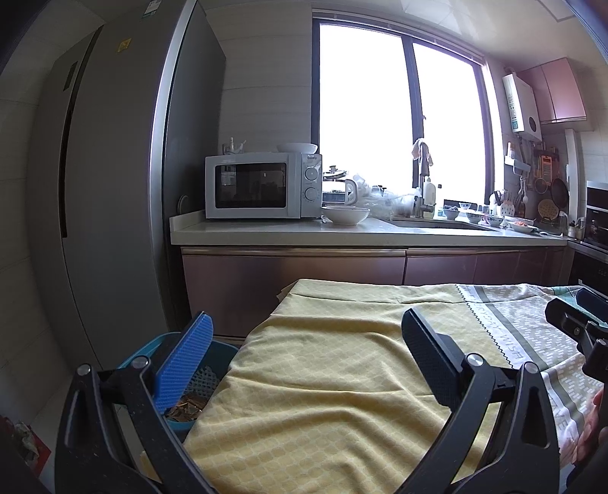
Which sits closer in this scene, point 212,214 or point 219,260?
point 219,260

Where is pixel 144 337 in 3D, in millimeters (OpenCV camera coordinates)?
(-566, 320, 629)

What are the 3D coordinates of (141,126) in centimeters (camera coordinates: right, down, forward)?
(-47.5, -34.5, 48.6)

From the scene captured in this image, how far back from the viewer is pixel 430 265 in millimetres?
720

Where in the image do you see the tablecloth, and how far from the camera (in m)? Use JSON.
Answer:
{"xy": [323, 384], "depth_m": 0.223}

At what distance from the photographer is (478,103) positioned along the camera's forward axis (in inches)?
48.42

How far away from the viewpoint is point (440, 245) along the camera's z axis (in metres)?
0.709

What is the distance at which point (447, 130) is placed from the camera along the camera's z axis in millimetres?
1291

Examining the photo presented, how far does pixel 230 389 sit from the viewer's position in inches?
7.99

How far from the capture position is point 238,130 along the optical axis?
1.109 m

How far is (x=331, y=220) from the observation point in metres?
0.914

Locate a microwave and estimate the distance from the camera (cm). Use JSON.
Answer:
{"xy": [262, 186], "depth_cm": 83.5}

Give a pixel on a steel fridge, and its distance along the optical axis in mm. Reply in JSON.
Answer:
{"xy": [114, 190], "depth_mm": 516}

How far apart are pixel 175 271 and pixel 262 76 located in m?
1.104

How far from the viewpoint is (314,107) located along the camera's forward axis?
117.9cm

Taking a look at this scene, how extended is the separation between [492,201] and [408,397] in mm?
1783

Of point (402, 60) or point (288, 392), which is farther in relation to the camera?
point (402, 60)

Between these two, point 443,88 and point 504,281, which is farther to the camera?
point 443,88

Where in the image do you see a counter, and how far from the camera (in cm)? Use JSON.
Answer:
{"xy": [361, 232], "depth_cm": 68.7}

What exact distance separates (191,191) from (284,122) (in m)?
0.629

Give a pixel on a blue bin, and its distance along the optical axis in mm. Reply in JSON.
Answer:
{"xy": [224, 352], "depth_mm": 358}

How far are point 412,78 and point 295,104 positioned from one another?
87.6 cm

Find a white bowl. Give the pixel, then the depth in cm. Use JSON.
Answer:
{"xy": [345, 215], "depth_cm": 82.2}
